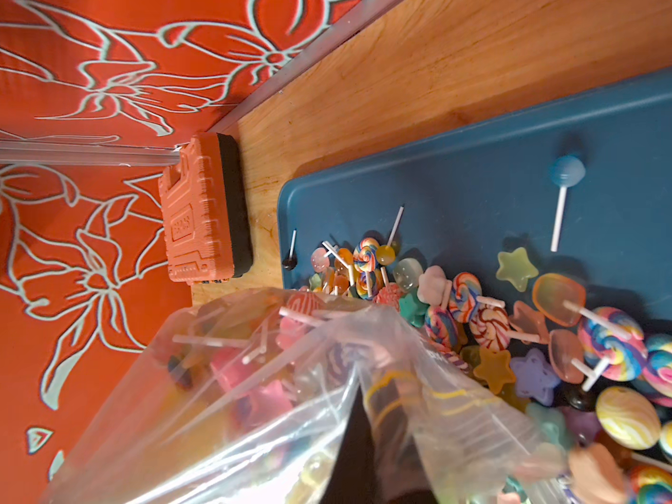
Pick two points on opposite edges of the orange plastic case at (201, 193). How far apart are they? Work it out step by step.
Real size ≈ 18.2 cm
Opposite edges: (195, 136), (212, 280)
Apparent size = sqrt((212 - 195)^2 + (280 - 136)^2) = 145 px
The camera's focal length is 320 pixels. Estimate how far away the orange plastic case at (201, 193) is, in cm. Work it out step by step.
Distance from the camera = focal length * real size / apparent size = 320 * 18.2 / 145 = 40.2 cm
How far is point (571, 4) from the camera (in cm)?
15.4
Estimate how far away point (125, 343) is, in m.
0.674
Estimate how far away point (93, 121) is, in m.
0.521
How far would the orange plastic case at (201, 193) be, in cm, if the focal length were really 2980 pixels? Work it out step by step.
Distance from the camera = focal length * real size / apparent size = 2980 * 18.2 / 145 = 374.0 cm
